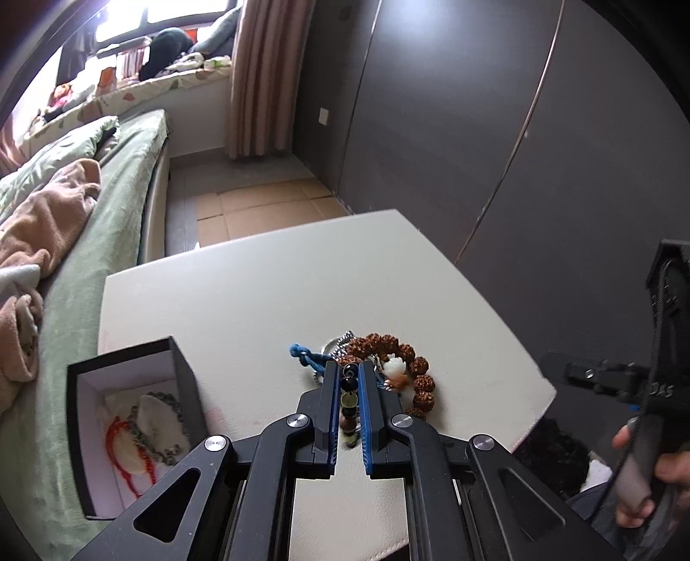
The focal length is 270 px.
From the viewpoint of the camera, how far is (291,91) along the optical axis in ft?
3.932

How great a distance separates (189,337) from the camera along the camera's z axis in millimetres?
215

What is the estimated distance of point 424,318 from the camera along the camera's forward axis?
0.278 metres

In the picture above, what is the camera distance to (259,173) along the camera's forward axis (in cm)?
135.4

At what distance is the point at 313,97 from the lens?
115.6 cm

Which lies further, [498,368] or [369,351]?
[498,368]

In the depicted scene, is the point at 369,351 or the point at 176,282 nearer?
the point at 369,351

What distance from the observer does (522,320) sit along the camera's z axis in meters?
0.594

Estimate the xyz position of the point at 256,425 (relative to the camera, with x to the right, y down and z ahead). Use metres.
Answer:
(-0.070, 0.097, 0.181)

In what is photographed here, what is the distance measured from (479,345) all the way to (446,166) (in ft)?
2.019

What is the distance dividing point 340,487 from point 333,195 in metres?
1.320

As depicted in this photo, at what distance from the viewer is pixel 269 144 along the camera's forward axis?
1435mm

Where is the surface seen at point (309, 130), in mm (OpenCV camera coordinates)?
(-217, -982, 1305)

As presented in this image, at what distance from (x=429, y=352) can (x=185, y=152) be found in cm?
178.6

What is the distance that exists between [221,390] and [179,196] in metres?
1.351

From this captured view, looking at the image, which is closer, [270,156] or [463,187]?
[463,187]

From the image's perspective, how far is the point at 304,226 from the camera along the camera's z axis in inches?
13.73

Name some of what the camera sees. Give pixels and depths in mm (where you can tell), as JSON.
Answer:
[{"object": "black box", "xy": [134, 414], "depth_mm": 145}, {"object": "blue cord", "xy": [306, 356]}, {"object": "brown seed bracelet", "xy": [414, 371]}, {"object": "grey bead bracelet", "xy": [170, 400]}, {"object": "red cord", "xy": [117, 436]}]
